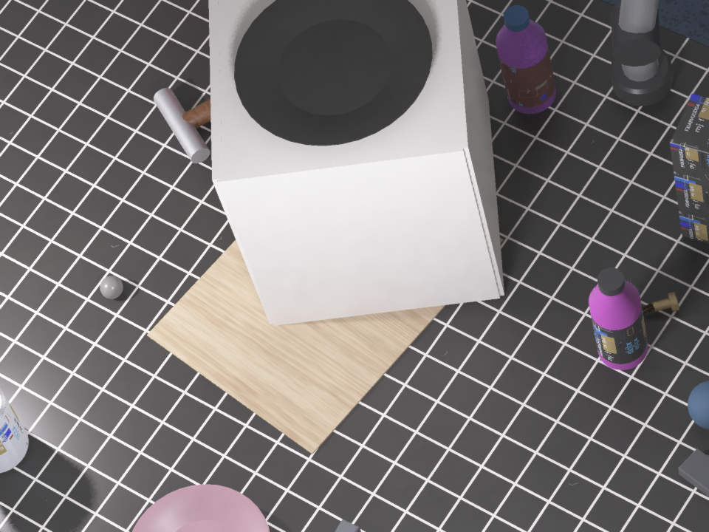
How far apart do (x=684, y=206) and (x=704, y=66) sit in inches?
10.15

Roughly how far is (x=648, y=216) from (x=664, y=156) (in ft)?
0.287

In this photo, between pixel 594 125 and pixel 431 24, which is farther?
pixel 594 125

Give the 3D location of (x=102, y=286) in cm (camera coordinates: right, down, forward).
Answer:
(-30.8, 2.5, 341.9)

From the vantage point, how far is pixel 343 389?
3.315 meters

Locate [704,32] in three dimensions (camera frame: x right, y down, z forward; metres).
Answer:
(0.537, -0.357, 4.283)

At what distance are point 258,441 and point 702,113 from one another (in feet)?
2.123

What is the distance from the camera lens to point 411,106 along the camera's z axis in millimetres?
3103

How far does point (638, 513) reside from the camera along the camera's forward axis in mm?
3174

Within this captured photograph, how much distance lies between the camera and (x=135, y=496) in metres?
3.293

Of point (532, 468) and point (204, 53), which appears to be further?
point (204, 53)

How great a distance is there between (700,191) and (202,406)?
64.3 centimetres

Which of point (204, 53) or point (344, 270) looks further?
point (204, 53)

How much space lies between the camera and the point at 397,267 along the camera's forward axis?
3.269 m

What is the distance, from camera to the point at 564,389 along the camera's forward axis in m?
3.269

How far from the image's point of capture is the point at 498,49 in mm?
3383

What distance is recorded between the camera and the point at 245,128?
312.5cm
